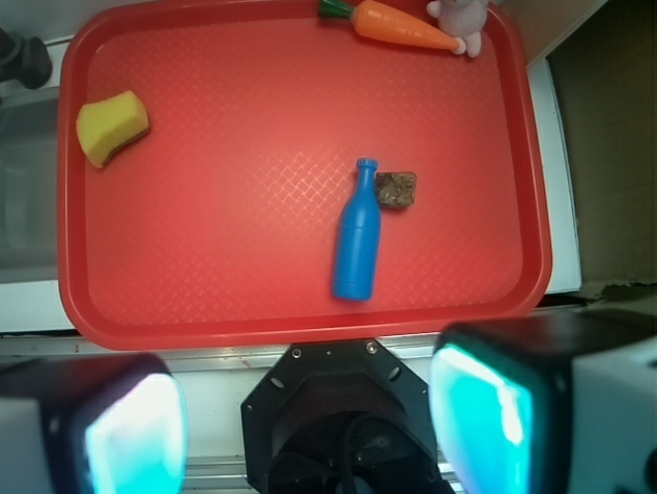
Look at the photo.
range to the white counter located at x=27, y=304: 24.9 centimetres.
the surface at x=419, y=360 depth (from camera): 27.1 centimetres.
the surface at x=537, y=109 camera distance: 30.1 centimetres.
depth at the surface at x=67, y=104: 25.4 centimetres.
